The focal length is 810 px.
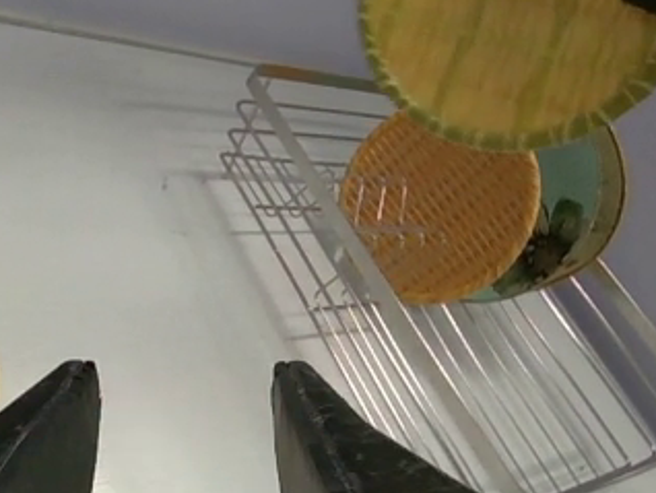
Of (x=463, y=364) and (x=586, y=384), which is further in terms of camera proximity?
(x=586, y=384)

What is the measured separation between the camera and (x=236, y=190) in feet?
2.371

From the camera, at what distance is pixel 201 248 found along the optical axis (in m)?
0.640

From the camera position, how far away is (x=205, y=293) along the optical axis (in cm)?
60.7

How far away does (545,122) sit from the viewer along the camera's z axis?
0.442m

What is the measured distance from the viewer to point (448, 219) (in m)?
0.682

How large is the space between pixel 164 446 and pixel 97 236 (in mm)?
174

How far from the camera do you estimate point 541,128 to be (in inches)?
17.38

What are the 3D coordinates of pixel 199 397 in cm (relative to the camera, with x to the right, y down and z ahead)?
(-8.7, 10.1, 53.3)

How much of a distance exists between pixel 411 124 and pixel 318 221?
123 millimetres

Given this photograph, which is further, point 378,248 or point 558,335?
point 558,335

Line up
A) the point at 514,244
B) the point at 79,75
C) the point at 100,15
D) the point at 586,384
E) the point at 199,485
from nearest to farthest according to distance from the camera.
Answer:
the point at 199,485 < the point at 514,244 < the point at 79,75 < the point at 100,15 < the point at 586,384

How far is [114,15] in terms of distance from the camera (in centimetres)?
77.8

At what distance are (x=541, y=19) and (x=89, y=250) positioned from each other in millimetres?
329

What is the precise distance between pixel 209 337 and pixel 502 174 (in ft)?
0.880

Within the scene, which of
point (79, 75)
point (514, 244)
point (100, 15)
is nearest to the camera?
point (514, 244)

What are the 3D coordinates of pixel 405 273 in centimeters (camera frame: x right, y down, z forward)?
(6.3, 2.3, 68.8)

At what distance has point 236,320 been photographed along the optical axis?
1.992ft

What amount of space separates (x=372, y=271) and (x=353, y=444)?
48.9 centimetres

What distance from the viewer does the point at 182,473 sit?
0.484 metres

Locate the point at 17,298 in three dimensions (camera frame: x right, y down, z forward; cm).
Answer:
(-20.0, 3.3, 49.9)

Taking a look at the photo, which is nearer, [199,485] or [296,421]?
[296,421]

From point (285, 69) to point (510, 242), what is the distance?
0.377 meters
